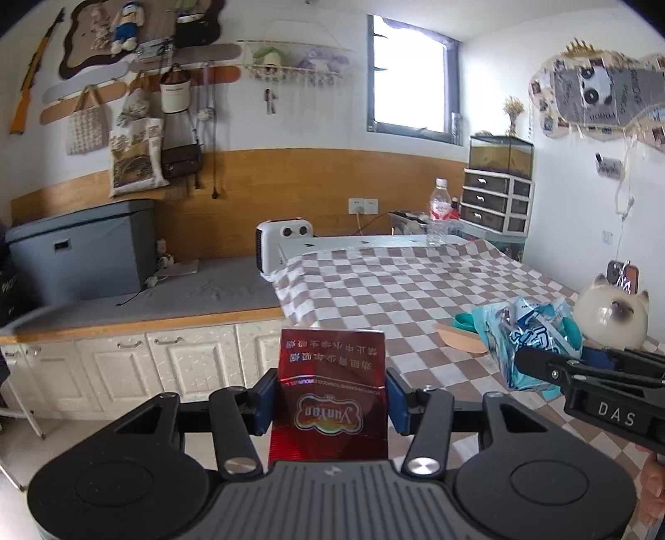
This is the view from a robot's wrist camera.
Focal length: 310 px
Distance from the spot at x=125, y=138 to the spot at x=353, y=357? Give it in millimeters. 1518 mm
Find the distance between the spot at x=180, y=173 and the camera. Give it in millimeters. 1203 mm
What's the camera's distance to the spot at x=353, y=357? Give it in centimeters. 13.6 cm
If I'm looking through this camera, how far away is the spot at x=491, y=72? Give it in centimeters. 122.5 cm
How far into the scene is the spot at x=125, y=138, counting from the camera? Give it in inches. 40.7 in
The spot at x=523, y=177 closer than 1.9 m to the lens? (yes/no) yes
